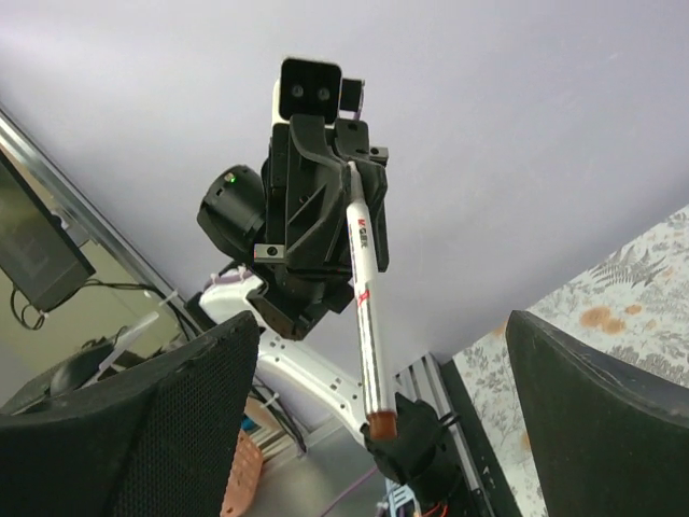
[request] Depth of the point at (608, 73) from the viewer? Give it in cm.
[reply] 71.4 cm
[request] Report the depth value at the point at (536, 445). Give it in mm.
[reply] 117 mm
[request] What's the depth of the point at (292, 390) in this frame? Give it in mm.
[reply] 892 mm
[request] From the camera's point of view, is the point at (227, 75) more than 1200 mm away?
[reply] No
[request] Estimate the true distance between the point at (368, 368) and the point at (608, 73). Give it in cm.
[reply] 77.1 cm
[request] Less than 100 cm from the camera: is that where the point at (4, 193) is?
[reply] Yes
